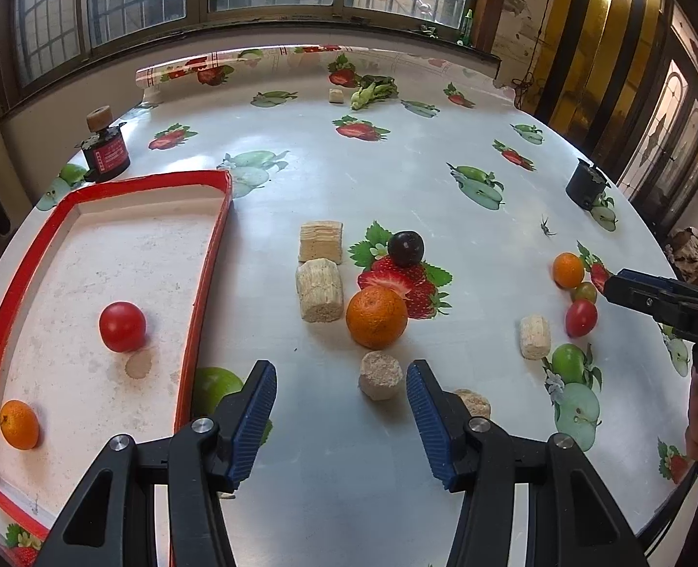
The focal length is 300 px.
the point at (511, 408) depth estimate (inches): 6.4
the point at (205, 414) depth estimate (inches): 5.6
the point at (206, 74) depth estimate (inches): 17.2
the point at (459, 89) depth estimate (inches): 22.3
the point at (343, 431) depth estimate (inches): 5.8
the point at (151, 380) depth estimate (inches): 5.7
